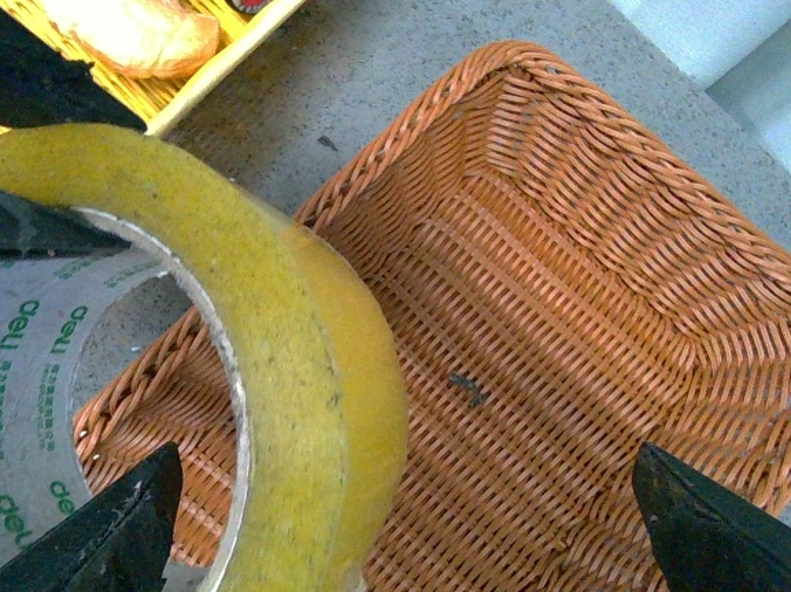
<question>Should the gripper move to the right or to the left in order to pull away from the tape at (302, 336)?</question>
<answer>right</answer>
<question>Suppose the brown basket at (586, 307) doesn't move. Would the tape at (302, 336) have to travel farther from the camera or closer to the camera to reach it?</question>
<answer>farther</answer>
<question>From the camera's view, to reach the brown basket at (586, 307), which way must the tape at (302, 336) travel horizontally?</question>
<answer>right</answer>
